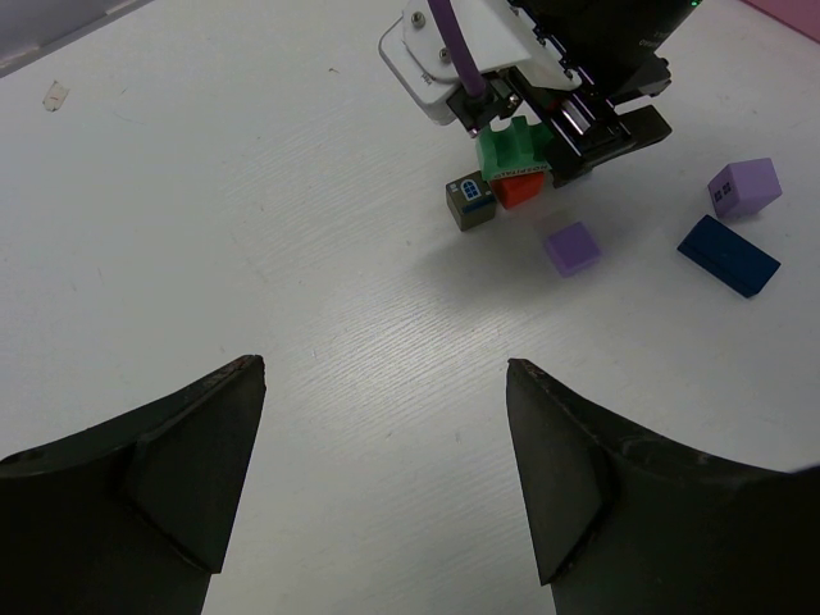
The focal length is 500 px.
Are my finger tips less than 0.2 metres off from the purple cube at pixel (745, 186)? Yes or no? no
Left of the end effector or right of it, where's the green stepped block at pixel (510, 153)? right
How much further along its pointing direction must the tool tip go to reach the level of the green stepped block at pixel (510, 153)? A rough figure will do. 0.23 metres
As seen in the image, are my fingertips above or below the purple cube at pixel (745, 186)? below
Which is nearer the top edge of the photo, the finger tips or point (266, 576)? the finger tips
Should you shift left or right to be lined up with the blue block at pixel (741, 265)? right
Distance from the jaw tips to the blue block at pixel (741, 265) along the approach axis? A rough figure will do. 0.17 metres
